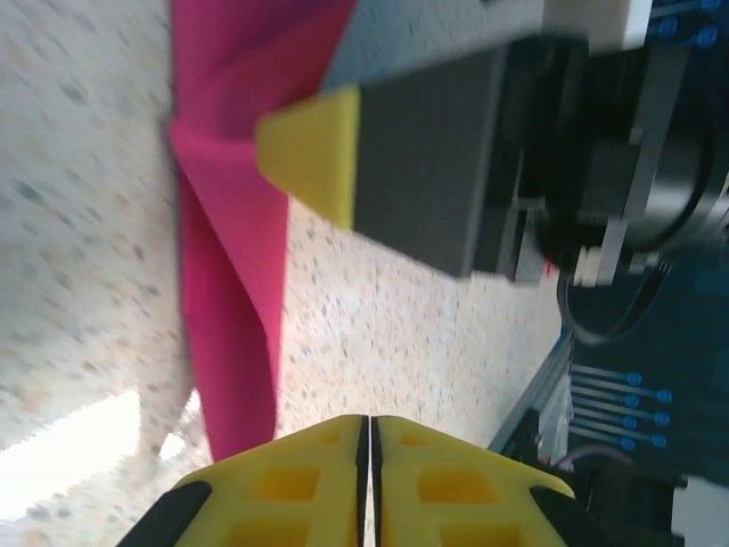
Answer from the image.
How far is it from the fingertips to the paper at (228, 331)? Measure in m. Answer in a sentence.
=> The gap between the jaw tips and the paper at (228, 331) is about 0.072 meters.
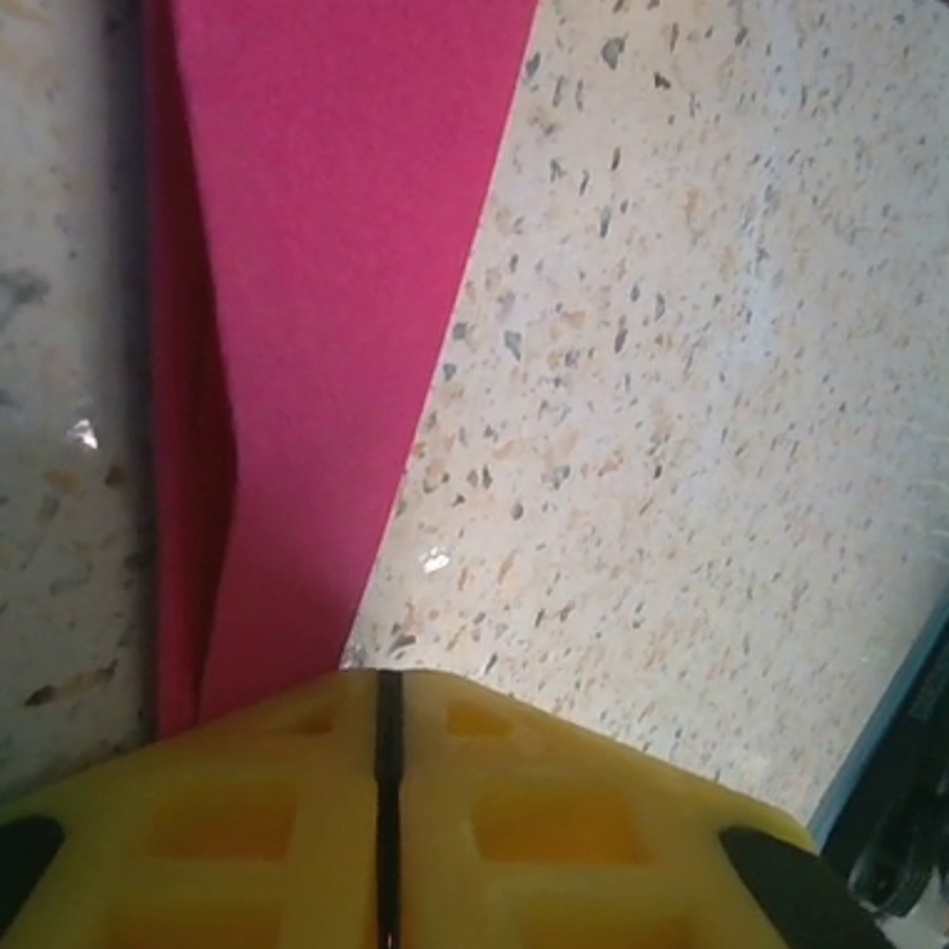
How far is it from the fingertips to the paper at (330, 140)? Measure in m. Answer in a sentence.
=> The gap between the jaw tips and the paper at (330, 140) is about 0.055 meters.
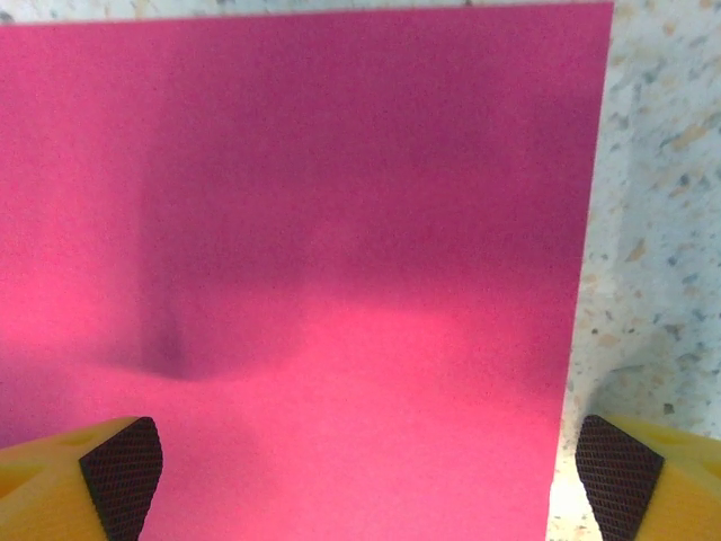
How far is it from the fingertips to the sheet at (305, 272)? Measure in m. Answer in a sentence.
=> The gap between the jaw tips and the sheet at (305, 272) is about 0.038 meters.
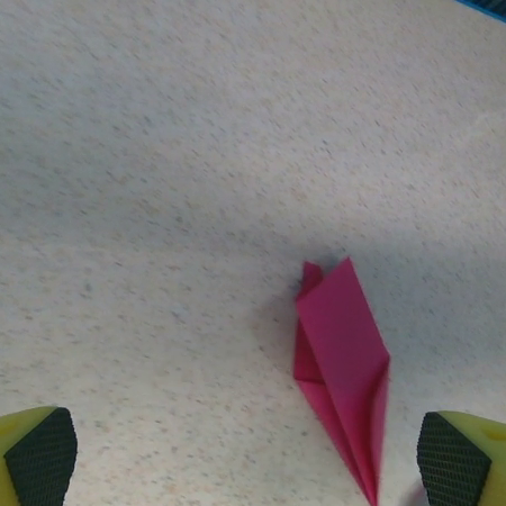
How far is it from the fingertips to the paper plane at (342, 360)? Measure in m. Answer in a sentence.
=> The gap between the jaw tips and the paper plane at (342, 360) is about 0.284 meters.
